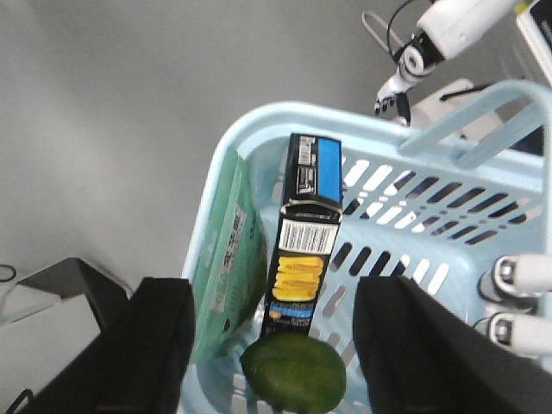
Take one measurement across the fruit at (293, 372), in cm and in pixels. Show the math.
True span ≈ 7.8 cm
Opposite edges: (244, 372), (345, 372)
Span in the image = 345 - 244 = 101 px
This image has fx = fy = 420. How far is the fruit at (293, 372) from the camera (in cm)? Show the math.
Depth = focal length × true span / span in the image = 420 × 7.8 / 101 = 32.4 cm
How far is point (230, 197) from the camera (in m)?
0.28
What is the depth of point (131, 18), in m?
1.36
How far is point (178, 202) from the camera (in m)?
1.20
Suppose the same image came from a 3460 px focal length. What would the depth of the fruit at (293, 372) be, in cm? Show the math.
Depth = focal length × true span / span in the image = 3460 × 7.8 / 101 = 267.2 cm
